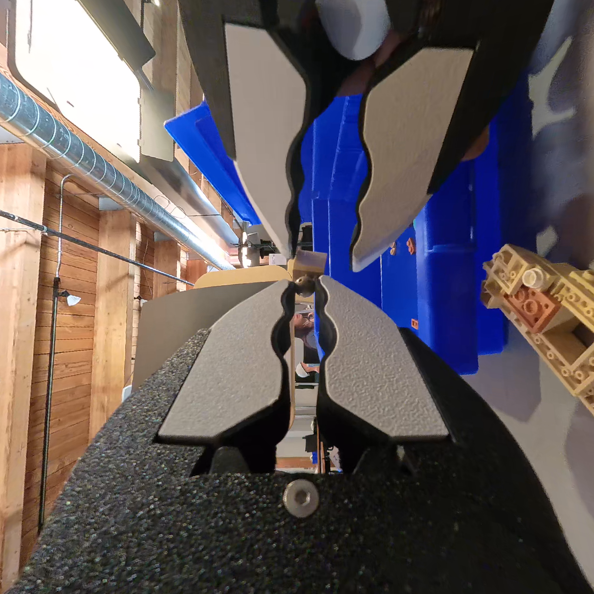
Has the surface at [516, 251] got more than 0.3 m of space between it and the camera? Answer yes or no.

no

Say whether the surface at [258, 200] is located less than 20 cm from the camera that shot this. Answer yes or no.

yes

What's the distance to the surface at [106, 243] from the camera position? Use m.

3.523 m

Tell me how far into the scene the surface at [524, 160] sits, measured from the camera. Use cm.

14.4 cm

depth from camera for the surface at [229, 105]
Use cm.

10.1 cm

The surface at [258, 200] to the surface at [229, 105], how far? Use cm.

3.5 cm

